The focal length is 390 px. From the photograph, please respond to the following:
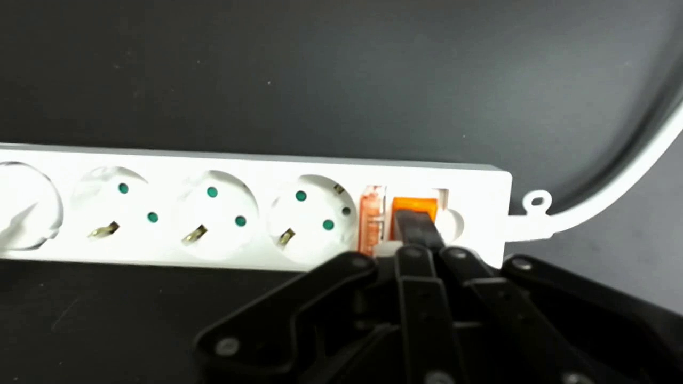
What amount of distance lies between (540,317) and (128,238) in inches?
6.90

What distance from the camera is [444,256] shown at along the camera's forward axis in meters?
0.127

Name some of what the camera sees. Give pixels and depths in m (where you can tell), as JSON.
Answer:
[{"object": "orange switch", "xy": [414, 205], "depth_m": 0.173}, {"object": "cord", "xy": [637, 171]}, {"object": "adapter", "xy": [262, 213], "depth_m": 0.178}]

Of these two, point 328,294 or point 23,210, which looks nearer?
point 328,294

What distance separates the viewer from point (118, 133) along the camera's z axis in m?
0.209

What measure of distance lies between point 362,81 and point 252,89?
0.058 metres

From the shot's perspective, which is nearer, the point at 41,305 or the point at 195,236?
the point at 195,236

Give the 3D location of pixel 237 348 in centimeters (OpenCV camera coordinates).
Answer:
(-2.3, 3.4, 8.5)

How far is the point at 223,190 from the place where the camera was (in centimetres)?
18.3

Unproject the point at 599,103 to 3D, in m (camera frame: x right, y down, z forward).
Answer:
(0.134, -0.048, 0.206)

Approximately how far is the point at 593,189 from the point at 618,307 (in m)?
0.129

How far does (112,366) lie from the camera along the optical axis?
8.80 inches

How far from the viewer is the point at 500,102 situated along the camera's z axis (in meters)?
0.206

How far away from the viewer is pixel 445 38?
0.203 metres

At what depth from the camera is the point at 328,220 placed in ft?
0.610

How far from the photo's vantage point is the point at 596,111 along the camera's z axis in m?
0.206

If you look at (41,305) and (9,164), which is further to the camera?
(41,305)

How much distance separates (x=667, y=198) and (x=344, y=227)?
0.176m
